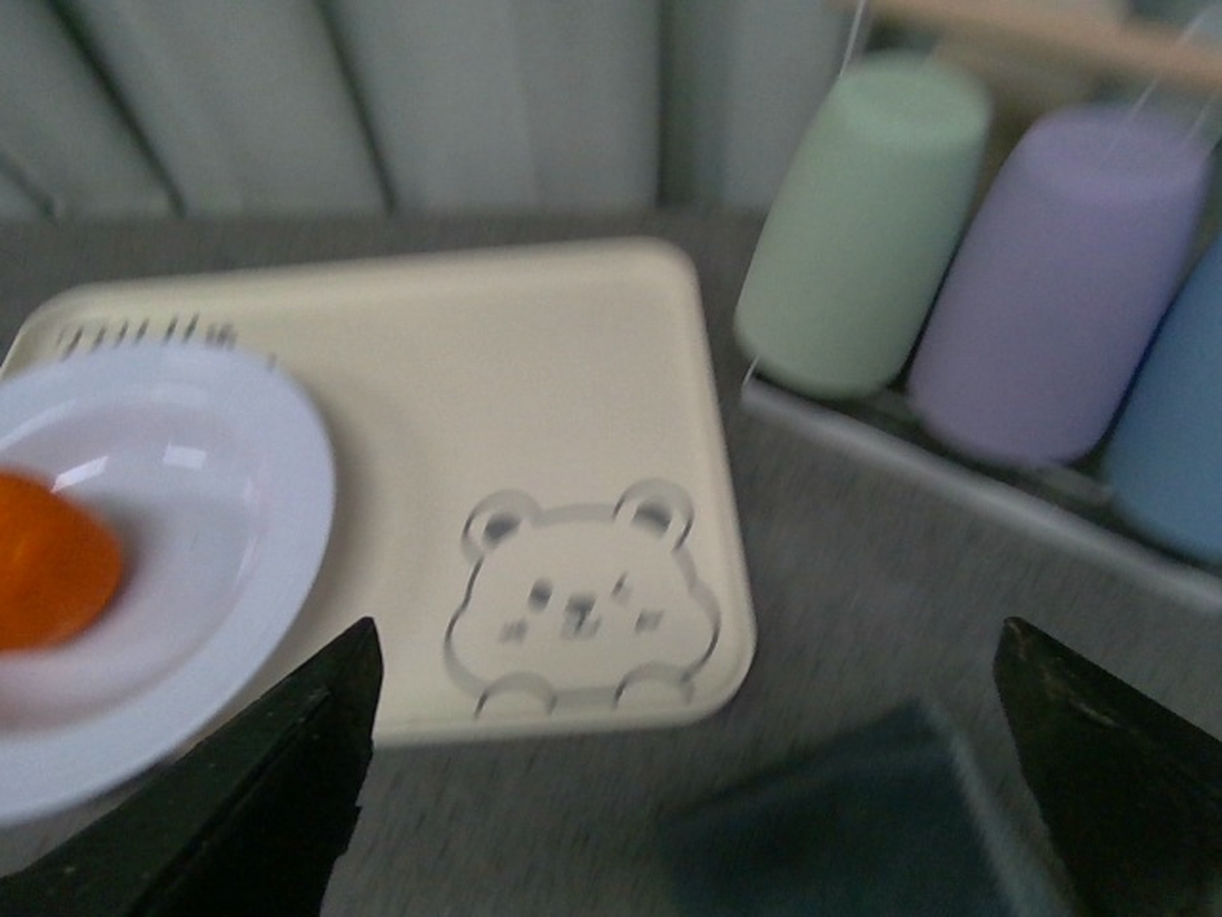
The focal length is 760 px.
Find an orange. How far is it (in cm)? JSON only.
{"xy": [62, 558], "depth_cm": 30.2}
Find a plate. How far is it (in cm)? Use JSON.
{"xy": [188, 444], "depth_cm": 38.8}
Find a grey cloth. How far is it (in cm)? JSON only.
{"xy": [884, 587], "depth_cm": 32.7}
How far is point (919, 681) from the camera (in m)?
0.304
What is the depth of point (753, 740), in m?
0.295
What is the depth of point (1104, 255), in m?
0.232
